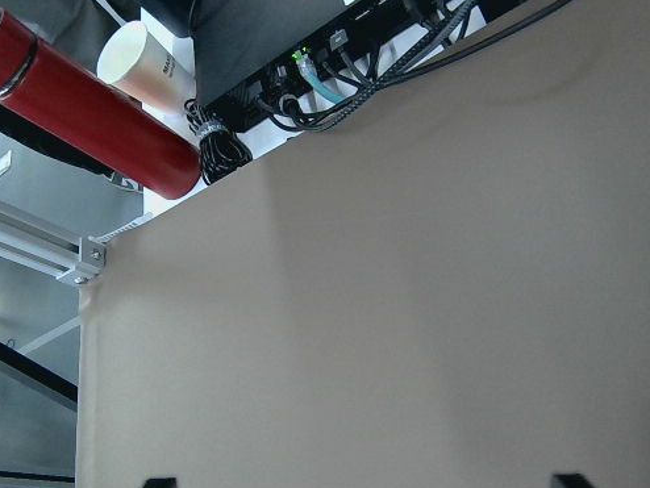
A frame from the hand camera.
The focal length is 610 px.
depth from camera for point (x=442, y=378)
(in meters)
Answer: Roughly 0.329 m
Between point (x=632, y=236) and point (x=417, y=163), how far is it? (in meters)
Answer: Roughly 0.135 m
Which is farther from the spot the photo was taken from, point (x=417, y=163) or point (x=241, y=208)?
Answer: Point (x=241, y=208)
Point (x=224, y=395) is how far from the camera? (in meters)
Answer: Roughly 0.407 m
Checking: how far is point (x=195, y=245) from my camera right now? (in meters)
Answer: Roughly 0.475 m
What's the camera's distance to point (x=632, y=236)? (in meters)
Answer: Roughly 0.303 m
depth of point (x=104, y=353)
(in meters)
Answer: Roughly 0.485 m
